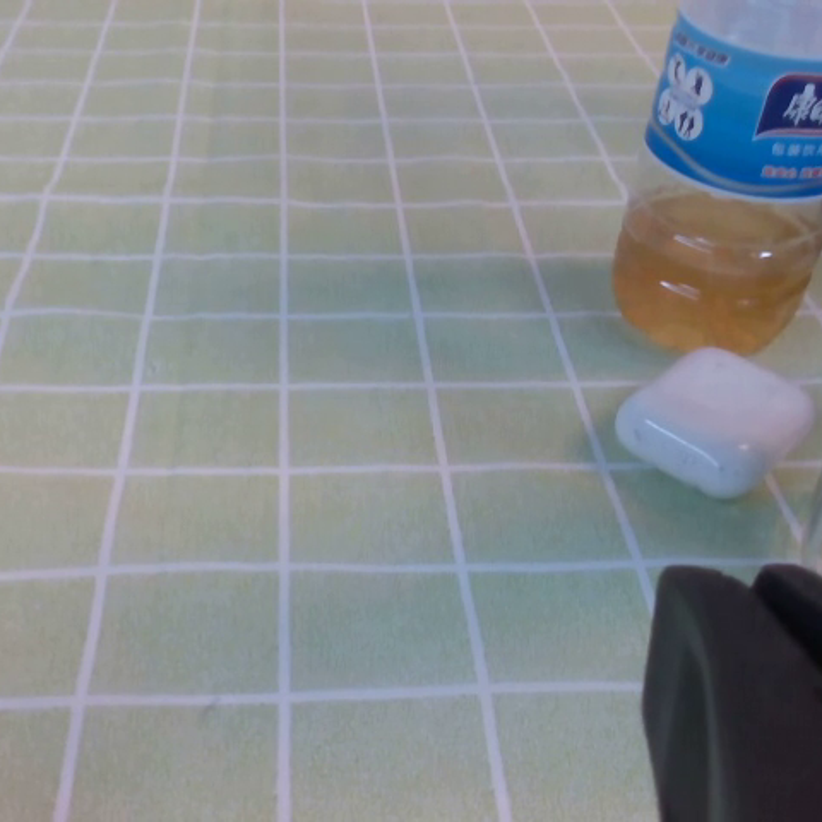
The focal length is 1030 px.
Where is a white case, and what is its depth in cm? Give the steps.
Pixel: (714, 420)
Endpoints: (646, 386), (783, 455)
Apparent span = √((783 − 646)² + (455 − 386)²) = 153 px
Physical span ≈ 4.3 cm
Distance from the camera = focal length × physical span ÷ apparent span = 1030 × 4.3 ÷ 153 = 28.9 cm
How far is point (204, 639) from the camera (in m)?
0.262
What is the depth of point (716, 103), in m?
0.298
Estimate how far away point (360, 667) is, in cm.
25.6
